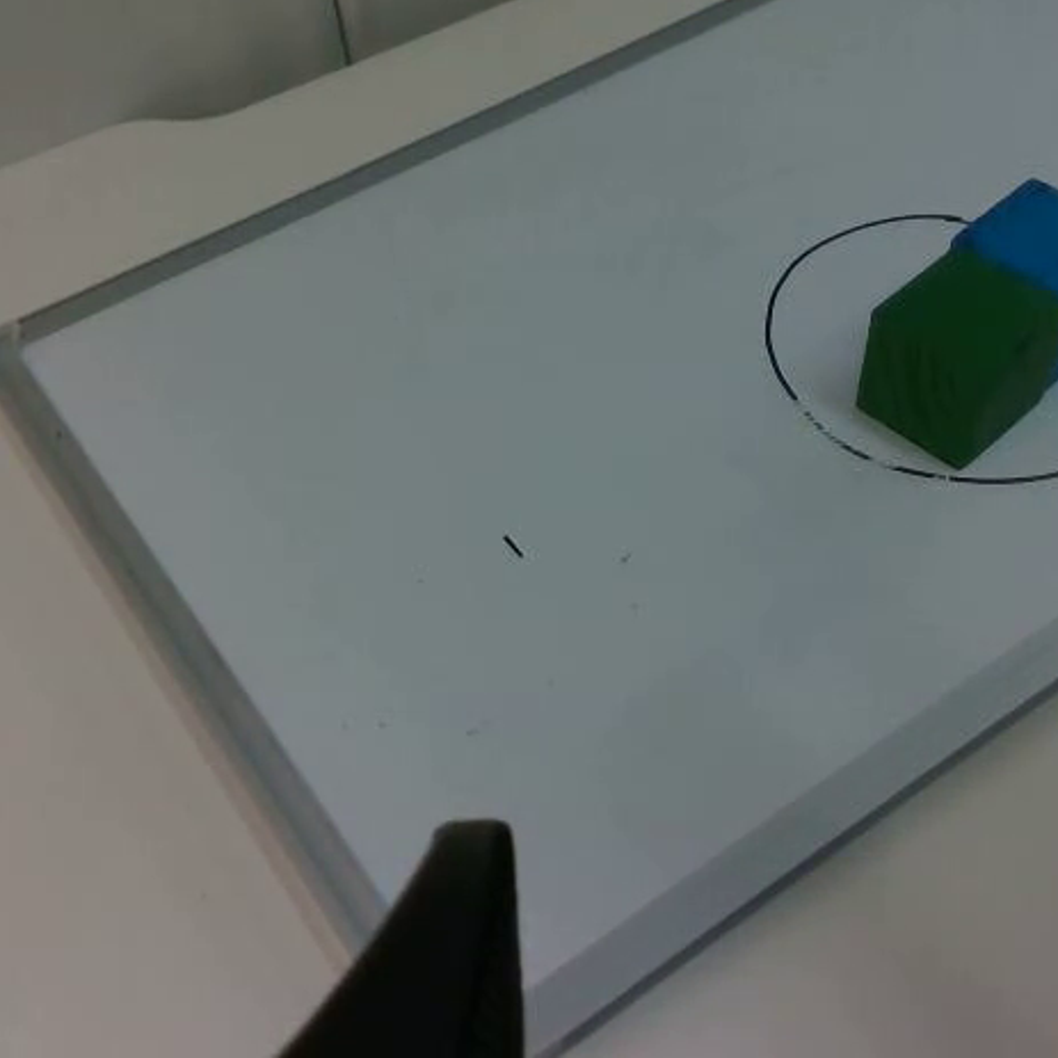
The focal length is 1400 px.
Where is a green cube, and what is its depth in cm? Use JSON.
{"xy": [967, 339], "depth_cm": 48.3}
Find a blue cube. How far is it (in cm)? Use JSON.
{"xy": [1050, 236], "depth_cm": 51.3}
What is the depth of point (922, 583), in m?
0.481
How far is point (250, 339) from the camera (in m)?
0.591
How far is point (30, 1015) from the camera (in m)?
0.403
